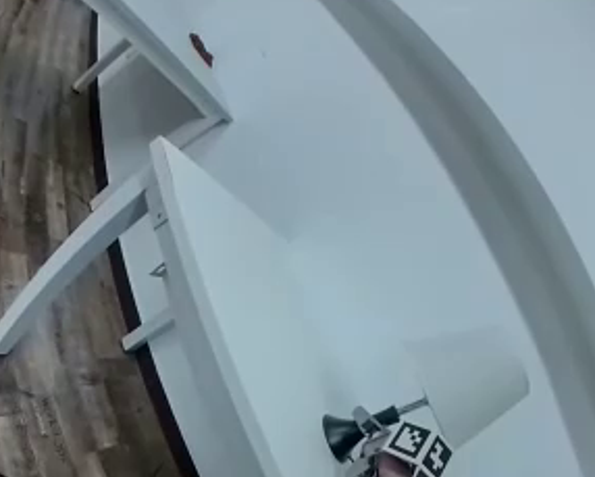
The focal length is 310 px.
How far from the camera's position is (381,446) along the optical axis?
1.214 feet

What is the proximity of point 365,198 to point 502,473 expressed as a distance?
926 millimetres

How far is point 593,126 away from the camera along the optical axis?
72.4 cm

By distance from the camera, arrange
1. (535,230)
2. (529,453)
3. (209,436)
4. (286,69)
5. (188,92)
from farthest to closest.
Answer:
(286,69), (188,92), (209,436), (535,230), (529,453)

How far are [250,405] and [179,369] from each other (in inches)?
31.79

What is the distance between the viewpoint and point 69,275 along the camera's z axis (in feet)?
1.950

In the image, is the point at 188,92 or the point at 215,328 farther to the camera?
the point at 188,92

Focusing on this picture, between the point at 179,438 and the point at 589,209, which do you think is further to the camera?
the point at 179,438

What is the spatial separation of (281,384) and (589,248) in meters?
0.813

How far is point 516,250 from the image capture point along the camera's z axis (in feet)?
2.652

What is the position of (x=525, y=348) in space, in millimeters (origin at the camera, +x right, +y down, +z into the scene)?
(633, 271, 703)

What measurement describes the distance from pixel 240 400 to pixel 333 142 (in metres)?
0.938

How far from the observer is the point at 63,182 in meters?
1.261

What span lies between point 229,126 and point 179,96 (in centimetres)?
33.2

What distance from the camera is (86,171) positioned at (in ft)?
4.696

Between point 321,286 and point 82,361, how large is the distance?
80.9cm

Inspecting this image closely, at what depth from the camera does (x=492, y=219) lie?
0.862m

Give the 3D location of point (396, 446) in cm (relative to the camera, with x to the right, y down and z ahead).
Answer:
(13.6, 28.5, 35.9)

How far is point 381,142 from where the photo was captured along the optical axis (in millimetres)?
1052

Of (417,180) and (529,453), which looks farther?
(417,180)

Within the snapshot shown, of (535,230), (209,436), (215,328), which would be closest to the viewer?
(215,328)

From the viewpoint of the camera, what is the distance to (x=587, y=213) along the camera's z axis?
652 mm

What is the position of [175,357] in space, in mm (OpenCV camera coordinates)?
(-441, 394, 1038)
